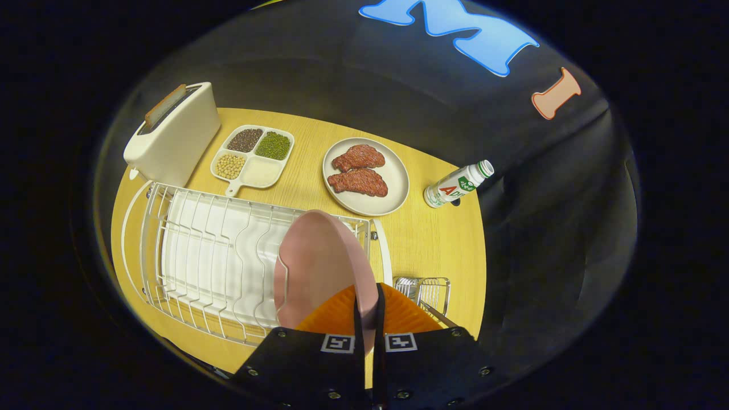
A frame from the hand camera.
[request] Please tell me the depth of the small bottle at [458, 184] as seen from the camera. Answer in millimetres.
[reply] 362 millimeters.
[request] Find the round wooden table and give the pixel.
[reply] [438, 239]
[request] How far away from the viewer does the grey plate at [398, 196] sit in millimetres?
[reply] 415 millimeters.
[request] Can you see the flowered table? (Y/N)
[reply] N.
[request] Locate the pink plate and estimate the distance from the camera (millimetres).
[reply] [319, 262], 200 millimeters
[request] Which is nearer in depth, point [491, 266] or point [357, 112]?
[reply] Point [357, 112].
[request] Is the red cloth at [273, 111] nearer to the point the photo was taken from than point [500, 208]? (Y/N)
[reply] Red cloth not found.
